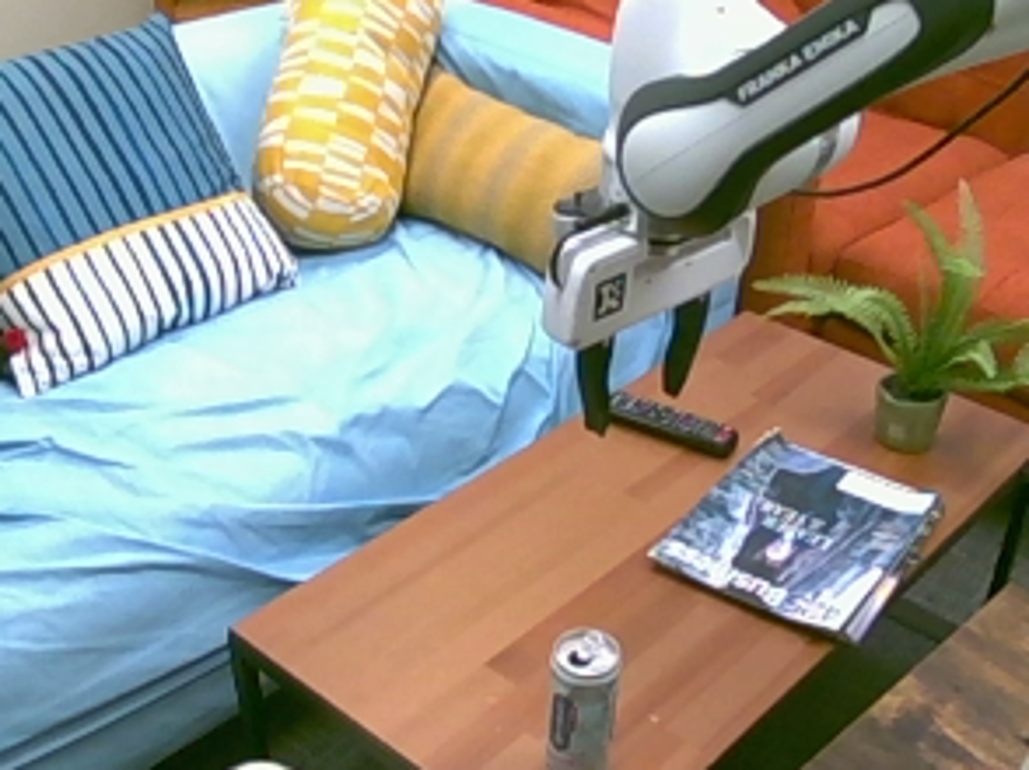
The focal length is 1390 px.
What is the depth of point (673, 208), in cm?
84.5
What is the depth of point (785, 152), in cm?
79.7
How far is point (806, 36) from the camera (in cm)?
76.1
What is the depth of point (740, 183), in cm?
82.0
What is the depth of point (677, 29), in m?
0.903
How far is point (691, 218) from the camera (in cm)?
84.5
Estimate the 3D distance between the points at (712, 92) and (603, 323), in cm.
23.9
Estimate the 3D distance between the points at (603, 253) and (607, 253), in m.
0.003
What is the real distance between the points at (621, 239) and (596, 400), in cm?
13.9
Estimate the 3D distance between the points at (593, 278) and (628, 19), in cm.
17.5
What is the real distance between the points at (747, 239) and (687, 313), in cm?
7.3
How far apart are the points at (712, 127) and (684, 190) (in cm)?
4.1
